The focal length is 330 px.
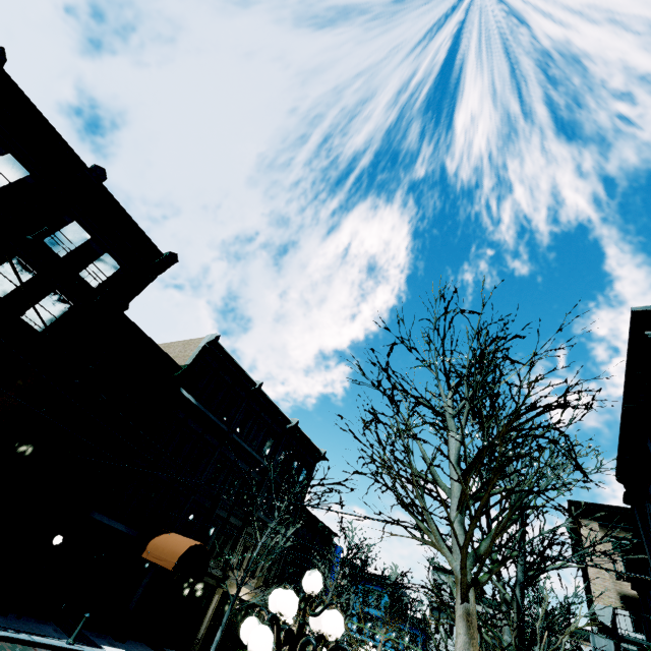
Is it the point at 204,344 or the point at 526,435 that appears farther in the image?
the point at 204,344

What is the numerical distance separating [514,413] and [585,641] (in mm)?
50319

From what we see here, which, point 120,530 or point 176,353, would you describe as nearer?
point 120,530

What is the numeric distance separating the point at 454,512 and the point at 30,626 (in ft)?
54.1

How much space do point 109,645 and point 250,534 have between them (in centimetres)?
926

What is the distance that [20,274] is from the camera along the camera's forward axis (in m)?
13.5

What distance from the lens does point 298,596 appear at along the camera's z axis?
3650 mm

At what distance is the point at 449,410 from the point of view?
706 centimetres

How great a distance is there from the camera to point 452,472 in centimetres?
578

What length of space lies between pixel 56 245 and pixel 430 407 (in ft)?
56.2

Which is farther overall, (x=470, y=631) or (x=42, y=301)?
(x=42, y=301)

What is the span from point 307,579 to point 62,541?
15299 millimetres

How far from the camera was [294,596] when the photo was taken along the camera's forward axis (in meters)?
3.49

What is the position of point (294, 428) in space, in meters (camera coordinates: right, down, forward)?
(-2.53, 8.43, 26.56)

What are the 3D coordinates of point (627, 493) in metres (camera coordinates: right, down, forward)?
(9.20, 5.14, 9.93)

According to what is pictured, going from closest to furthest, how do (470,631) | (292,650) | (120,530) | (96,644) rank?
(292,650) → (470,631) → (96,644) → (120,530)

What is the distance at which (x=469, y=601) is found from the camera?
4.42 m

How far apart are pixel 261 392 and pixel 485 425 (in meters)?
20.5

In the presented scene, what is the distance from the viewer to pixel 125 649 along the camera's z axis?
550 inches

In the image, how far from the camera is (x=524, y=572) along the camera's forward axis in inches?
443

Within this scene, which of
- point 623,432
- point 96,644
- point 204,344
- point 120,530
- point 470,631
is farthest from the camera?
point 204,344

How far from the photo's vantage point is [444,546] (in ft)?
15.6

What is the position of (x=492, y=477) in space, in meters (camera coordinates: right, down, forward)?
(2.31, 2.10, 4.48)
